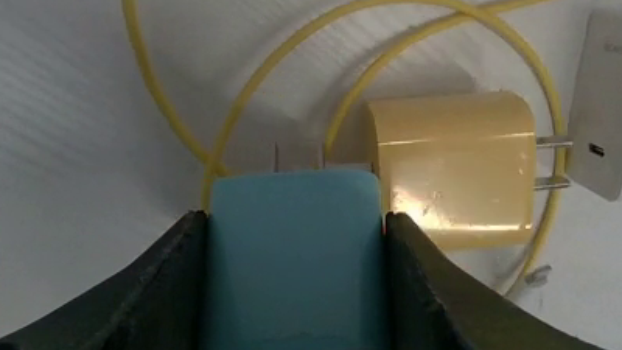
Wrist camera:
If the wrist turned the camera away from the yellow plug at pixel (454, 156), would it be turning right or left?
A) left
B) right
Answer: A
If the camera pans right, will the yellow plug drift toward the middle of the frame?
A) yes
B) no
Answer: A
